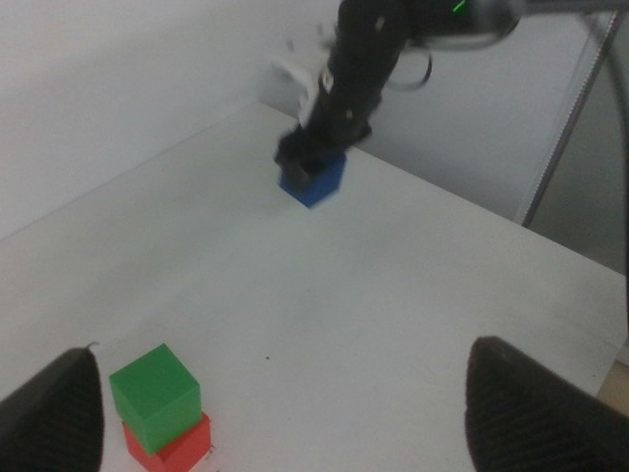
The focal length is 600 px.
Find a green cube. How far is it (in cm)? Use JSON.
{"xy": [152, 385], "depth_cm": 44.9}
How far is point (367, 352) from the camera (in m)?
0.60
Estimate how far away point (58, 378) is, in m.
0.10
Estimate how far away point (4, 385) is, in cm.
57.2
